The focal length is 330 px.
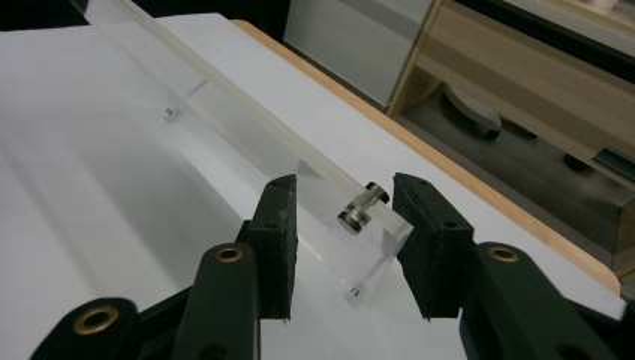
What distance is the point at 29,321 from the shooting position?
225 millimetres

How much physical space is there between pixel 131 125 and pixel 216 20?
35.4 centimetres

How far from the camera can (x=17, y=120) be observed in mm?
344

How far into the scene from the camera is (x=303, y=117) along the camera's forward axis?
0.47m

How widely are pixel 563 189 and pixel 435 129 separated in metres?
0.68

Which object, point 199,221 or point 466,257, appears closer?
point 466,257

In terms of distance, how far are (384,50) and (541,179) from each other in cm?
100.4

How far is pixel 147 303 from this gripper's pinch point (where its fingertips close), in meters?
0.21

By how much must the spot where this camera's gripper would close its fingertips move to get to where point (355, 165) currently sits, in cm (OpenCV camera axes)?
(4.1, -2.4, 30.8)

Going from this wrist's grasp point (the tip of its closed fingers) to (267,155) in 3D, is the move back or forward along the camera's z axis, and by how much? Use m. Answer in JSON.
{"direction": "forward", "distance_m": 0.024}

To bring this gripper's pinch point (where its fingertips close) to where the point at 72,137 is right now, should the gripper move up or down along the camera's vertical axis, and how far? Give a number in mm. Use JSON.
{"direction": "up", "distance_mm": 52}

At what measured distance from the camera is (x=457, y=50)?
1.30 meters

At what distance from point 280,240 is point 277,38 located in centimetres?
167.2

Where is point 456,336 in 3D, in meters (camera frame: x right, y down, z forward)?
(0.124, 0.140, 0.288)

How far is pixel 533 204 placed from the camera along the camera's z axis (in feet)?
4.74

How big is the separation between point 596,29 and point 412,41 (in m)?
0.61

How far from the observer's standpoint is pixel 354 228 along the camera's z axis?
0.09 metres

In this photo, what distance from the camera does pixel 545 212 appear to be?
4.689ft

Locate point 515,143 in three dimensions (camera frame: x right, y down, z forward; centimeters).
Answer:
(110.2, -20.1, 179.2)

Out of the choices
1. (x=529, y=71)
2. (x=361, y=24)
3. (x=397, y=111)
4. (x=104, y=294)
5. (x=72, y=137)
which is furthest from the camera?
(x=397, y=111)

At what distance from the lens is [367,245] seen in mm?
97

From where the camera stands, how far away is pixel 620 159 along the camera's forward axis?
1104 millimetres

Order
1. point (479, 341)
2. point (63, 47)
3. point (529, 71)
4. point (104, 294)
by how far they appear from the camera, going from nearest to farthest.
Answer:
point (479, 341)
point (104, 294)
point (63, 47)
point (529, 71)

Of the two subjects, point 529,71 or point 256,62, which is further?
point 529,71

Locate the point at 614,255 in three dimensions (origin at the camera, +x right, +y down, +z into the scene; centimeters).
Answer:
(121.1, 30.9, 131.5)

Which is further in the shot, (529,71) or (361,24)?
(361,24)

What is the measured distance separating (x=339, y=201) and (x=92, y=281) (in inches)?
9.75
